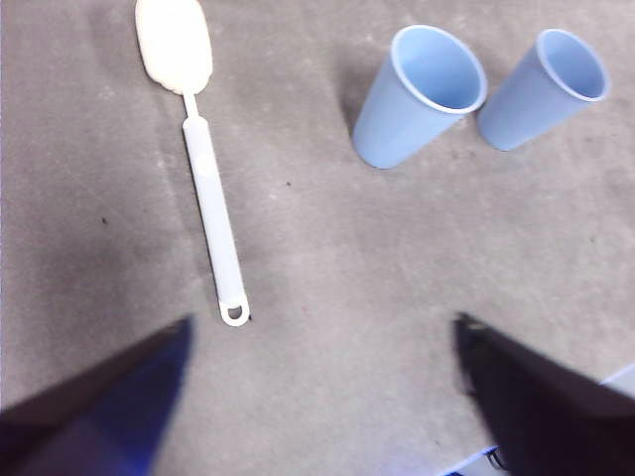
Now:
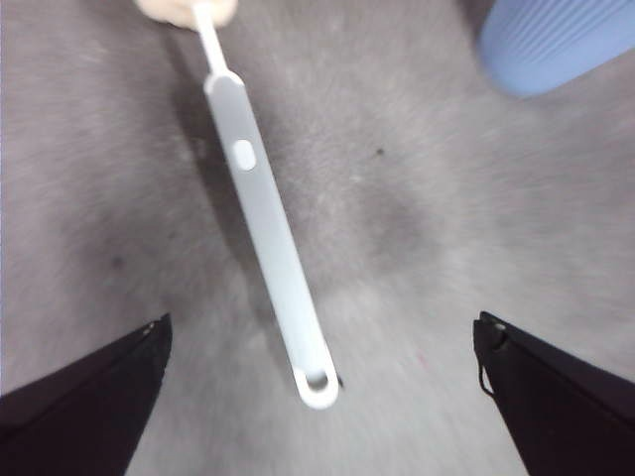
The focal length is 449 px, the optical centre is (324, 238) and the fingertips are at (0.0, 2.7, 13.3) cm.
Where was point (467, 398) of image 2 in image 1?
[330, 336]
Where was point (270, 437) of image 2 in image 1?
[198, 345]
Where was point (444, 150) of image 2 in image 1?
[327, 189]
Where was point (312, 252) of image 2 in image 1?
[239, 235]
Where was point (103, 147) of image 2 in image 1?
[105, 149]
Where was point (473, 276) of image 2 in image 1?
[341, 265]
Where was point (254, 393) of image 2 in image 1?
[190, 316]
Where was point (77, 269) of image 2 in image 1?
[75, 220]
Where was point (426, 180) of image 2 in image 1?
[315, 205]
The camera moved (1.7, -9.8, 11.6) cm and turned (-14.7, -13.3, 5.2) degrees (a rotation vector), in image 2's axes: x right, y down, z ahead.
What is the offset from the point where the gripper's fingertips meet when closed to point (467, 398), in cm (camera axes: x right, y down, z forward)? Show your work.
Match in image 1: (330, 336)
Lens distortion: small
With the camera's turn undone = (330, 336) rotated by (14.7, 13.3, -5.2) degrees = (439, 214)
Parallax in y = 214 - 398 = -184 px
Pixels from centre = 214 - 238 = -24 px
Depth = (focal length * move down - pixels from centre * move ahead) / parallax = (449 * (-9.8) - (-24) * 11.6) / (-184) = (-4400.2 - (-278.4)) / (-184) = -4121.8 / (-184) = 22.4 cm
Right of the camera = (x - centre x) * depth / focal length = (467 - 324) * 22.4 / 449 = 7.1 cm
Down from the camera = (y - centre y) * depth / focal length = (398 - 238) * 22.4 / 449 = 8.0 cm
Offset = (right, down, depth) - fingertips = (7.1, 8.0, 22.4) - (0.0, 2.7, 13.3) = (7.1, 5.3, 9.1) cm
Is that point where the fingertips would close? no
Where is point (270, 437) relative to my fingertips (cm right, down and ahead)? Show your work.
Match in image 1: (198, 345)
Lens distortion: small
With the camera's turn undone = (198, 345) rotated by (14.7, 13.3, -5.2) degrees = (312, 232)
Parallax in y = 232 - 437 = -205 px
Pixels from centre = 232 - 238 = -6 px
Depth = (focal length * move down - pixels from centre * move ahead) / parallax = (449 * (-9.8) - (-6) * 11.6) / (-205) = (-4400.2 - (-69.6)) / (-205) = -4330.6 / (-205) = 21.1 cm
Right of the camera = (x - centre x) * depth / focal length = (270 - 324) * 21.1 / 449 = -2.5 cm
Down from the camera = (y - centre y) * depth / focal length = (437 - 238) * 21.1 / 449 = 9.4 cm
Offset = (right, down, depth) - fingertips = (-2.5, 9.4, 21.1) - (0.0, 2.7, 13.3) = (-2.5, 6.7, 7.8) cm
Is that point where the fingertips would close? no
